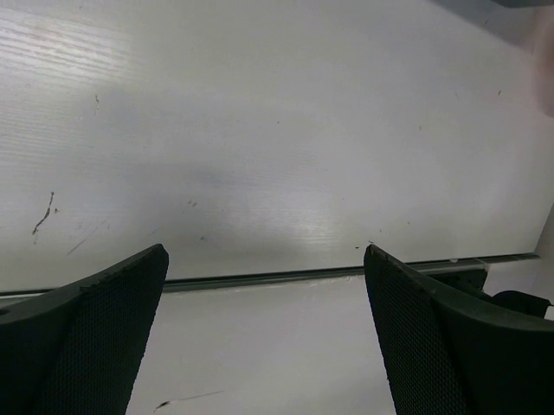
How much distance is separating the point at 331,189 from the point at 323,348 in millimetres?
235

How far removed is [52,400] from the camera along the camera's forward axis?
7.6cm

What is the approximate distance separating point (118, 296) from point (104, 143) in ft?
0.722

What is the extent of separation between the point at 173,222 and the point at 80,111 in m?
0.124

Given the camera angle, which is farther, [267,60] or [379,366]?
[379,366]

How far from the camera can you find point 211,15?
289 mm

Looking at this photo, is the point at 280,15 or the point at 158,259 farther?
the point at 280,15

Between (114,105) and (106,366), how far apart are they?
0.239 metres

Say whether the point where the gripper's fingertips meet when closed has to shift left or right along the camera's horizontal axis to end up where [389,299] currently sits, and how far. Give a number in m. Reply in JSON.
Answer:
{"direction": "right", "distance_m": 0.043}

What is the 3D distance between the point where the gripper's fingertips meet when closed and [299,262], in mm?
274

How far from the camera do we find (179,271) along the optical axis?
1.152ft

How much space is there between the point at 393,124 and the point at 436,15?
0.436 ft

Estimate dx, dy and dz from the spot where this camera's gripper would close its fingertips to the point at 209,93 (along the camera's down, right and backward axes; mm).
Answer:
(-123, -56, -159)

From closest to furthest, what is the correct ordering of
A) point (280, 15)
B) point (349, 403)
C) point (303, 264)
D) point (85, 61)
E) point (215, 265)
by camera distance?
point (85, 61), point (280, 15), point (215, 265), point (303, 264), point (349, 403)

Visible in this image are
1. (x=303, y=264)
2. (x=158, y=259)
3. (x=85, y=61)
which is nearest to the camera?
(x=158, y=259)

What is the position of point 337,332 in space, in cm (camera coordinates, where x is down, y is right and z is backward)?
(17.4, 8.6, -48.4)

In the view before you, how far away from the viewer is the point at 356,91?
377mm

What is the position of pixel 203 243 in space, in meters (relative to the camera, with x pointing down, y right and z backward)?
(0.034, -0.076, -0.353)

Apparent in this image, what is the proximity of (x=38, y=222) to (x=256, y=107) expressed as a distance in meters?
0.217

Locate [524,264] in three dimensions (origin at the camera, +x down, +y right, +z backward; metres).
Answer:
(0.107, 0.496, -0.675)

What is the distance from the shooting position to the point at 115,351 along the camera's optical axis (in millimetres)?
102

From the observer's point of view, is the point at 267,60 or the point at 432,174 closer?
the point at 267,60

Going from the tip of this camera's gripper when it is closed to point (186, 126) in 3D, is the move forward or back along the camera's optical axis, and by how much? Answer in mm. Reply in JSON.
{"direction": "forward", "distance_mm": 160}

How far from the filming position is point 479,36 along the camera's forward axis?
435mm

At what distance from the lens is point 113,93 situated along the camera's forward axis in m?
0.275

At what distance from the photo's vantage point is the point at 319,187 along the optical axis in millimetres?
396

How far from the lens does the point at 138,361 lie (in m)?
0.121
